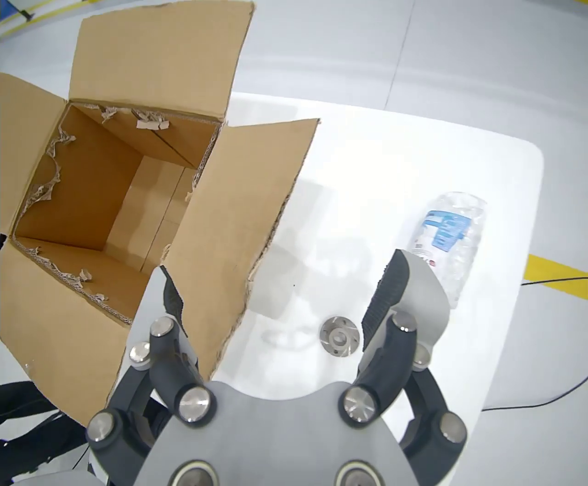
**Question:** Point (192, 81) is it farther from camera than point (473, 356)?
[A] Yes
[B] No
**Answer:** B

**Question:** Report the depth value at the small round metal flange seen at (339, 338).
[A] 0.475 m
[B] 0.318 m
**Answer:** B

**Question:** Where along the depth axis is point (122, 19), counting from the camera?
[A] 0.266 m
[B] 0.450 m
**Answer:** A

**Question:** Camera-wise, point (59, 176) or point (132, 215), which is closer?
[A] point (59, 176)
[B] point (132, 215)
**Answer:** A

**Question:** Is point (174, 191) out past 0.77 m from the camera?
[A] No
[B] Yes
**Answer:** A

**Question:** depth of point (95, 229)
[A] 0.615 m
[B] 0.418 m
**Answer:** B

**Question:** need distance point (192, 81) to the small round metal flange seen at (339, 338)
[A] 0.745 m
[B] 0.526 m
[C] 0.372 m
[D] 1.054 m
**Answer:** C

